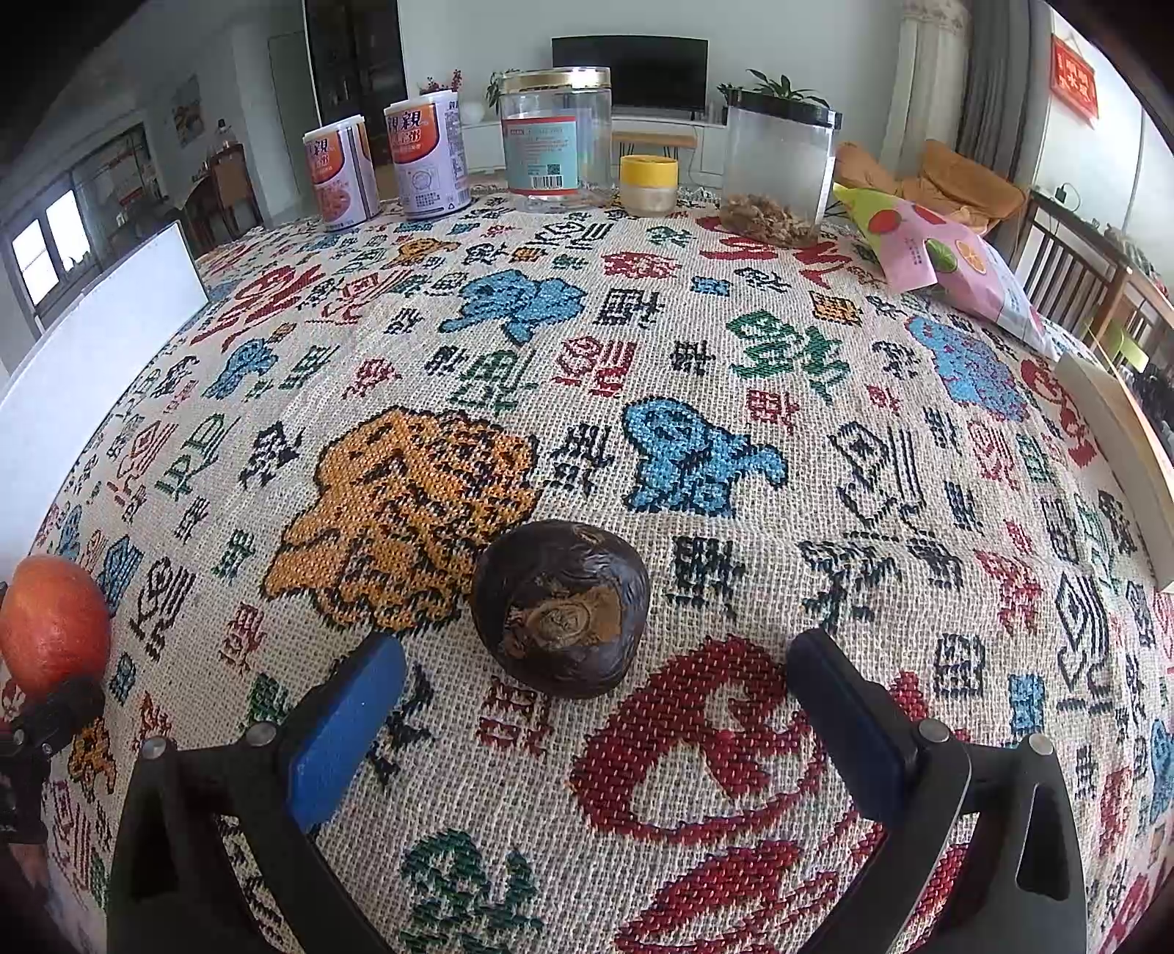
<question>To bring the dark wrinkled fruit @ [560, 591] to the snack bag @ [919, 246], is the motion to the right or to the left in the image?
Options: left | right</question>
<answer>right</answer>
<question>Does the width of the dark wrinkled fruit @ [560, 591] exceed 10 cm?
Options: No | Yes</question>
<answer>No</answer>
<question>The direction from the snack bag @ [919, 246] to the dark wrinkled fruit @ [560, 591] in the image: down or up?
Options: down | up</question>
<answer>down</answer>
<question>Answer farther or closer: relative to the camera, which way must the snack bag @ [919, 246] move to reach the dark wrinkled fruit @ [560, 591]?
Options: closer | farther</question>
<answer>closer</answer>
